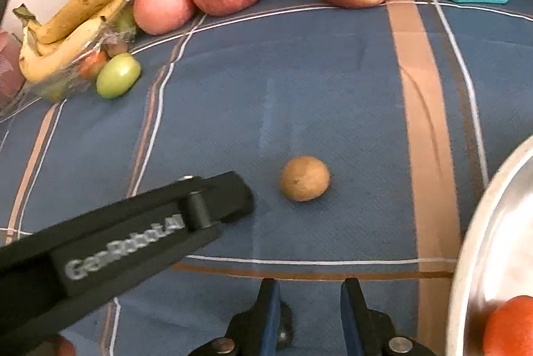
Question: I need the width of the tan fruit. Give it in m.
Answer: 0.027

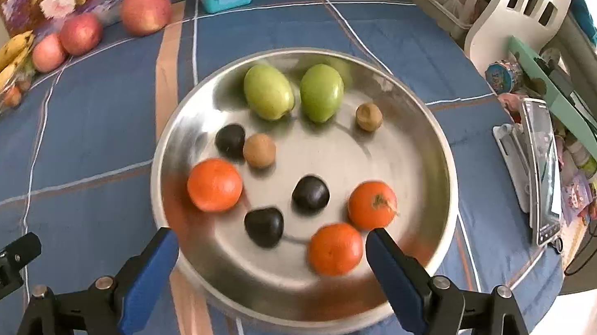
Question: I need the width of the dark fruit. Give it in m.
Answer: 0.026

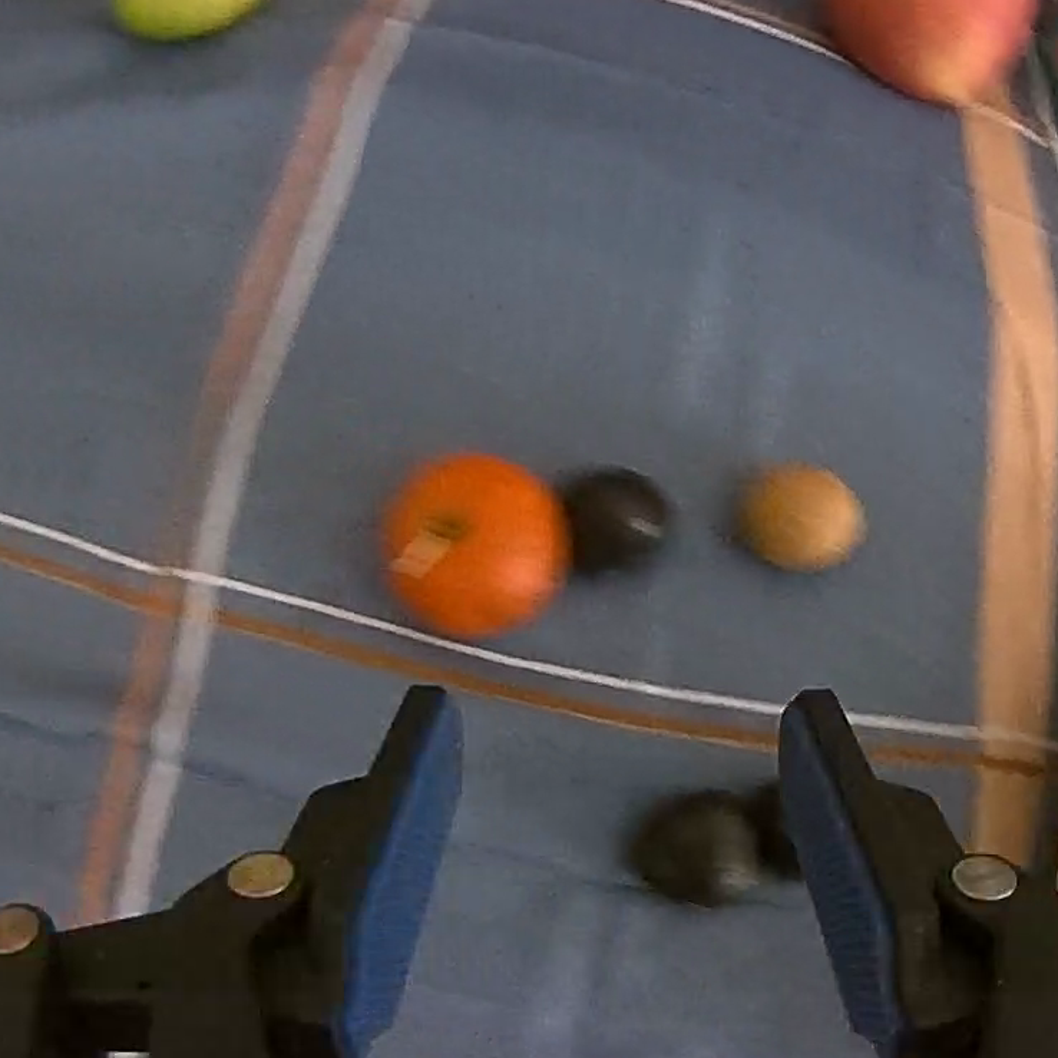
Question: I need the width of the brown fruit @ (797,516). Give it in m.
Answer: 0.031

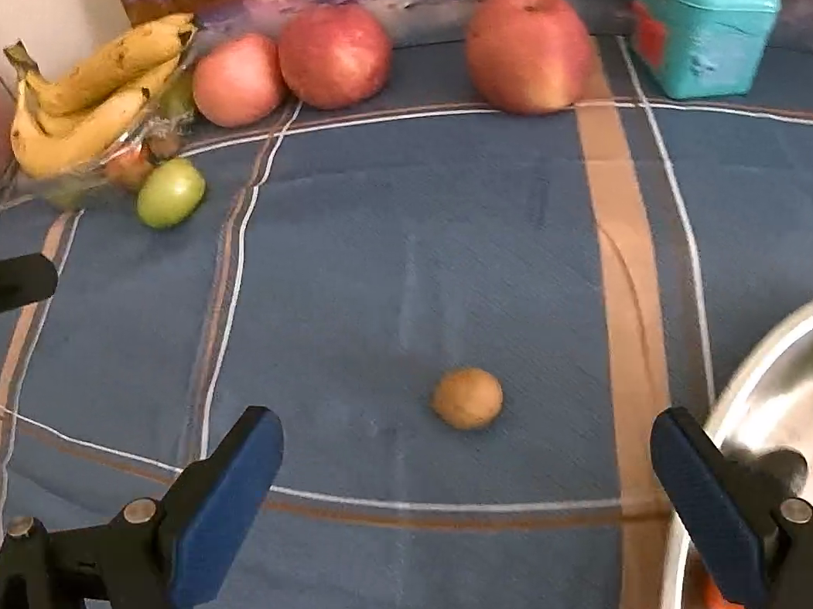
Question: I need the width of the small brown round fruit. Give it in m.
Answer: 0.027

